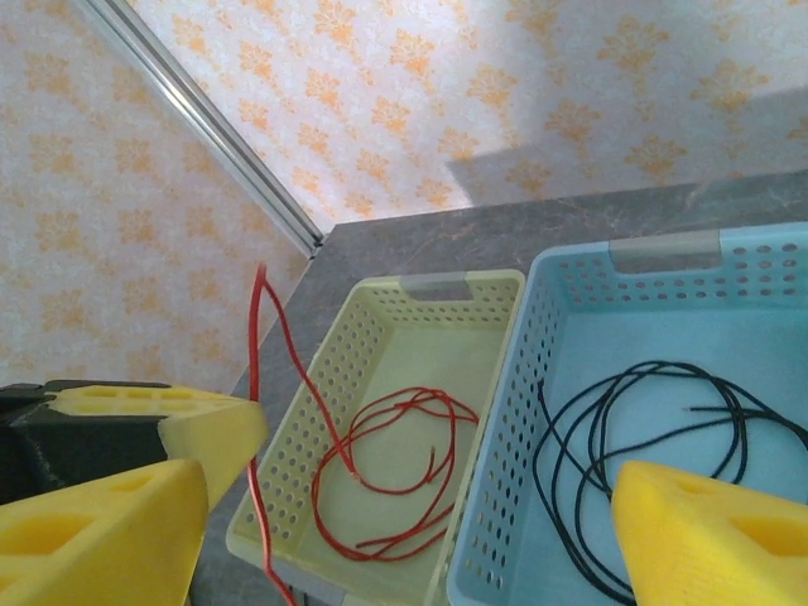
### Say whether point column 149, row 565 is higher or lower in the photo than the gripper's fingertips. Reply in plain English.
Point column 149, row 565 is lower in the photo.

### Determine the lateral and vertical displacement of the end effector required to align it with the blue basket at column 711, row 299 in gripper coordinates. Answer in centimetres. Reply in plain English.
To center the blue basket at column 711, row 299 on the tool axis, the gripper moves 24.8 cm to the right and 10.5 cm down.

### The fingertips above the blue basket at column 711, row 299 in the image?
No.

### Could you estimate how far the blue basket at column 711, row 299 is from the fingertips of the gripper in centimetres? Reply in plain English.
From the fingertips, the distance to the blue basket comes to 39.9 cm.

